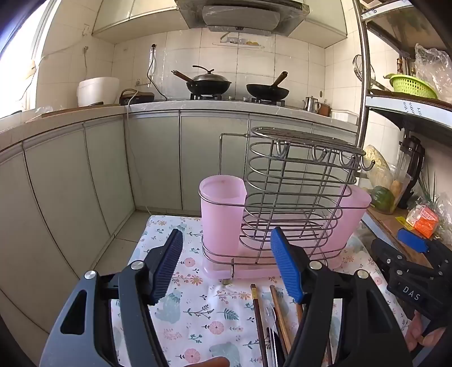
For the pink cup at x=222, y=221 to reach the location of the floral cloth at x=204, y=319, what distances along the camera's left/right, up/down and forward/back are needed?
2.6 cm left, 14.8 cm down and 1.8 cm back

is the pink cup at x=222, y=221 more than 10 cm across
nope

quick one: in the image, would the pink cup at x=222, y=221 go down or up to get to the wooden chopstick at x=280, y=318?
down

